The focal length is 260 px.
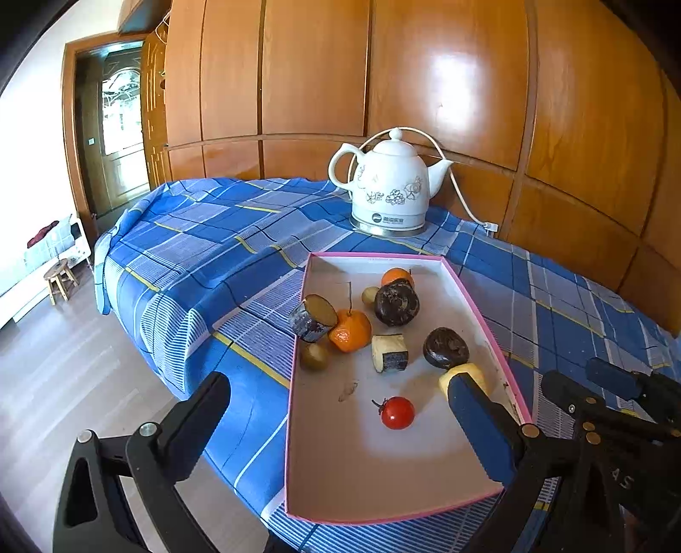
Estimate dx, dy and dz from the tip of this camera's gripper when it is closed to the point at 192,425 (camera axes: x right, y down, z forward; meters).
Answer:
(-0.048, 0.007, -0.062)

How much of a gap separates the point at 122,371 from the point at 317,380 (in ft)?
3.400

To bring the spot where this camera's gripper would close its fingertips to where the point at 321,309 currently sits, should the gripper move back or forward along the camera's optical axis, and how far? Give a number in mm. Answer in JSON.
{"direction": "forward", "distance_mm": 94}

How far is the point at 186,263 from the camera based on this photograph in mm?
373

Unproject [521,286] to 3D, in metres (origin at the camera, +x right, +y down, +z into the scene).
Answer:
(0.304, -0.016, 0.359)

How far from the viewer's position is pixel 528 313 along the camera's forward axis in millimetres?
309

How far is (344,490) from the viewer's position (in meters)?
0.145

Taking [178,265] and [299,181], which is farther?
[299,181]

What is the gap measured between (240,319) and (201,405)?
0.211 metres

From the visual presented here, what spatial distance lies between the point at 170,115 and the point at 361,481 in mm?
1532

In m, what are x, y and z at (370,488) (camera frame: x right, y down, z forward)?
(0.023, 0.134, 0.146)

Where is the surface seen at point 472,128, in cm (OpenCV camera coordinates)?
(29.3, -37.0, 43.1)

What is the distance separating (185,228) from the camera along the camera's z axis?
0.498 meters

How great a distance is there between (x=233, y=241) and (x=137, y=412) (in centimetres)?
76.4

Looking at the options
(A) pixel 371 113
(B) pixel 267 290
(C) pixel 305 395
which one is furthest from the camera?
(A) pixel 371 113

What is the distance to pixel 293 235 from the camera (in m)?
0.416

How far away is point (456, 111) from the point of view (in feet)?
1.398

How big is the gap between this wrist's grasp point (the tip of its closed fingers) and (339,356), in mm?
113

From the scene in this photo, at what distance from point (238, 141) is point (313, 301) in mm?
861

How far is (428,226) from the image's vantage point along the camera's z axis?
0.516 meters

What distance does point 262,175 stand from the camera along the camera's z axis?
81.1 cm

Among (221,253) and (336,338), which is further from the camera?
(221,253)

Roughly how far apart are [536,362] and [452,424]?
15.3cm

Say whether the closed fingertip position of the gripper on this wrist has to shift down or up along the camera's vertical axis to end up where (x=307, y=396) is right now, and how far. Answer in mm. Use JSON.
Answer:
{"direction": "down", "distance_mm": 49}

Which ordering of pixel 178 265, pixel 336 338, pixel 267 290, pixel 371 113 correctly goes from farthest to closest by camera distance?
pixel 371 113 → pixel 178 265 → pixel 267 290 → pixel 336 338

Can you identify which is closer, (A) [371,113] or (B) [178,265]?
(B) [178,265]

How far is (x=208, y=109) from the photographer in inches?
29.66
